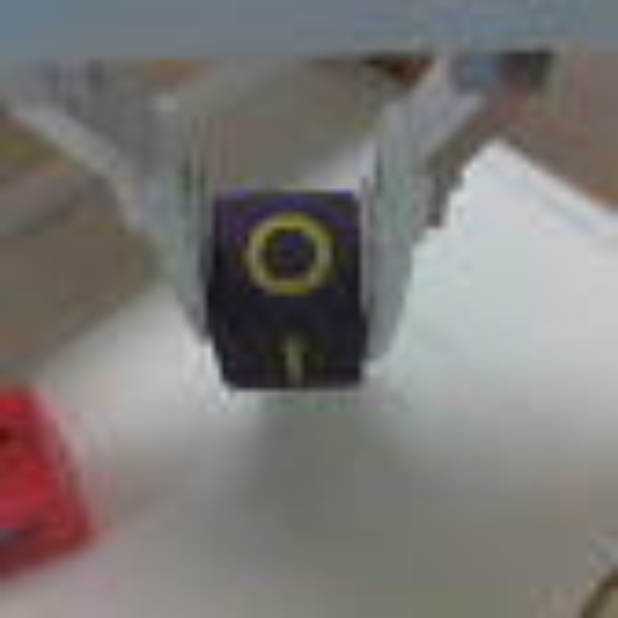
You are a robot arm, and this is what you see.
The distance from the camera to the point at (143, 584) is 21 cm.
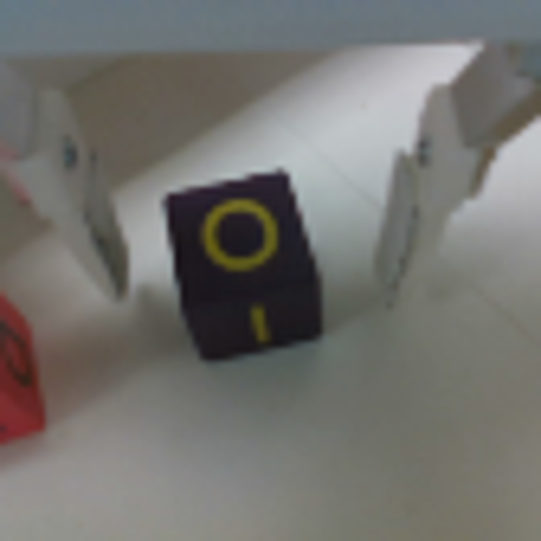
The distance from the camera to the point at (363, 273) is 20 cm.
